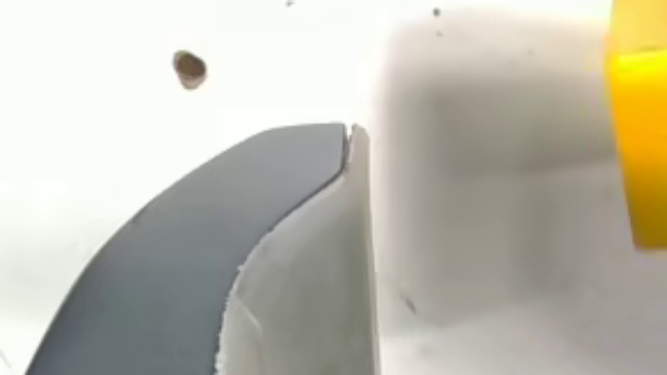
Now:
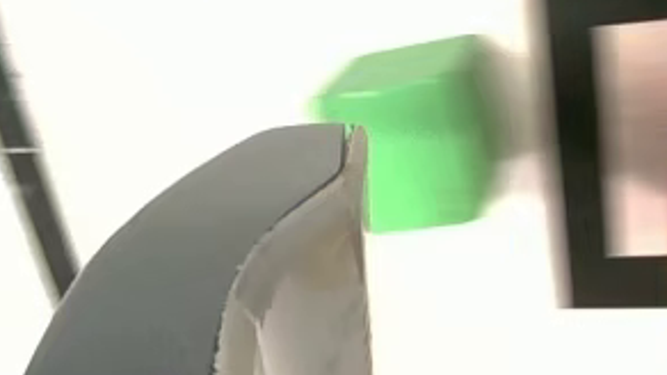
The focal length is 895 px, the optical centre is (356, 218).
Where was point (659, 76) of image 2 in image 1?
out of view
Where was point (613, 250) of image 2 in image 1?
out of view
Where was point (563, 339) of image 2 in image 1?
out of view
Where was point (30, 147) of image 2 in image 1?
out of view
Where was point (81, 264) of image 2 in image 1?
out of view
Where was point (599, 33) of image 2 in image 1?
out of view
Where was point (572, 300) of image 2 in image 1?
out of view
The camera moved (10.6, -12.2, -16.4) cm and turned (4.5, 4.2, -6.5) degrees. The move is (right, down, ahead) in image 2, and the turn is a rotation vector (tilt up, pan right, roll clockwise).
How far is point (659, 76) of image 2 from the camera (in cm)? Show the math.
Same point in image 1: out of view, so can't triangulate
Depth ≈ 24.1 cm
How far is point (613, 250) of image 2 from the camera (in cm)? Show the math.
Same point in image 1: out of view, so can't triangulate
Depth ≈ 26.7 cm
